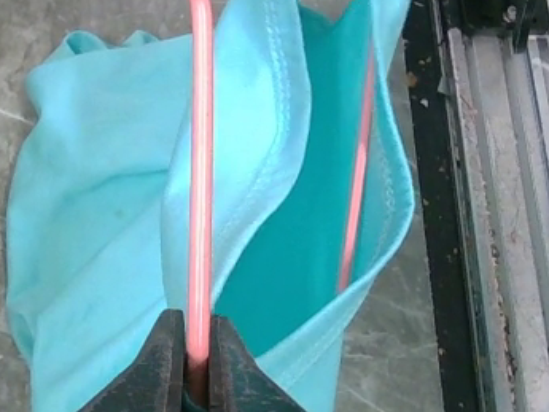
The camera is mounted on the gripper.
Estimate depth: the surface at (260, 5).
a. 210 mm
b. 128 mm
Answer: a
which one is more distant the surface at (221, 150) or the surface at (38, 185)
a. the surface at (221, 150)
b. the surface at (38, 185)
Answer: b
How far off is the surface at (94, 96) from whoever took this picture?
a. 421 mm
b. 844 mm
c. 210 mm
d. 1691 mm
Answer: a
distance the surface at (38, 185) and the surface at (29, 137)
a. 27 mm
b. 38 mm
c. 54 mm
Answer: b
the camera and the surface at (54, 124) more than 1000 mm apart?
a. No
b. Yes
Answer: a
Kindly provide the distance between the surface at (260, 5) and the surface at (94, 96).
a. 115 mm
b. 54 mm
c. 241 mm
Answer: c
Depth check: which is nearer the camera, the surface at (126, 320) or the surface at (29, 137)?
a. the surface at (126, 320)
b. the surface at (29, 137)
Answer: a
